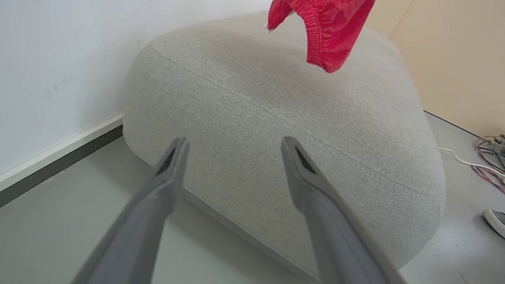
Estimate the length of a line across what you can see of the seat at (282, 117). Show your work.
Physical span ~ 50.0 cm
Edges: (160, 36), (440, 222)
Span in the image = sqrt((440 - 160)**2 + (222 - 36)**2) = 336 px
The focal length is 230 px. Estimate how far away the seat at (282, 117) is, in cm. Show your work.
Distance from the camera = focal length * physical span / span in the image = 230 * 50.0 / 336 = 34.2 cm
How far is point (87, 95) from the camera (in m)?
0.479
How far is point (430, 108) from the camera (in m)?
1.364
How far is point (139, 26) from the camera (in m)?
0.508
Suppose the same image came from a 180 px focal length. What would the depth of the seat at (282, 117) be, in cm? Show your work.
Distance from the camera = focal length * physical span / span in the image = 180 * 50.0 / 336 = 26.8 cm
